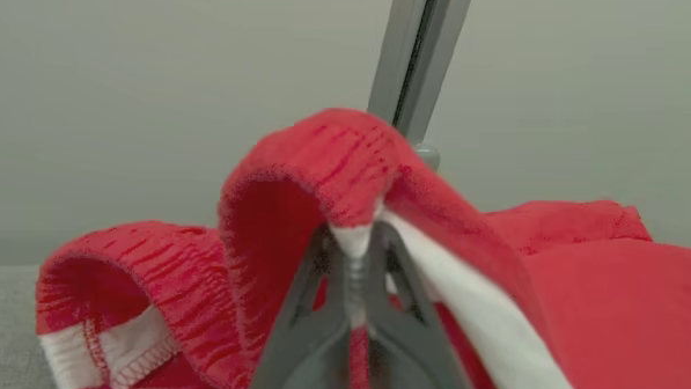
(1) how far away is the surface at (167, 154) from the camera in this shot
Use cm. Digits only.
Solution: 52.6
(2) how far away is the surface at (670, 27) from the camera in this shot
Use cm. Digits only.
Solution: 54.8
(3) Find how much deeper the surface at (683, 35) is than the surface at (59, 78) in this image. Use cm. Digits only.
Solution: 9.8
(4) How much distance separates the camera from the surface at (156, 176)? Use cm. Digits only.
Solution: 53.8
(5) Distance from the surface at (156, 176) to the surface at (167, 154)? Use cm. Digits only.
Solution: 2.7
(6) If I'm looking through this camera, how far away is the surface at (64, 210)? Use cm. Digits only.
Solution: 54.0
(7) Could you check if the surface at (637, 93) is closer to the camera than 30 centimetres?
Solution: no
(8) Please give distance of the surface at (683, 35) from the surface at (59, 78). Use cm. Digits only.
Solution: 58.1
